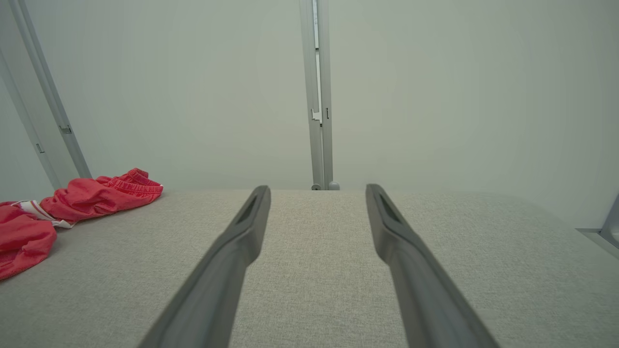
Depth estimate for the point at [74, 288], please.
Looks like 0.295 metres.

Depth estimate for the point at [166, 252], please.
Looks like 0.347 metres.

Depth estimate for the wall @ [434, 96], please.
Looks like 0.705 metres.

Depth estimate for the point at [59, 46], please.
Looks like 0.794 metres.

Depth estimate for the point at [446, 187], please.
Looks like 0.803 metres.

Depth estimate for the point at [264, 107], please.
Looks like 0.785 metres.

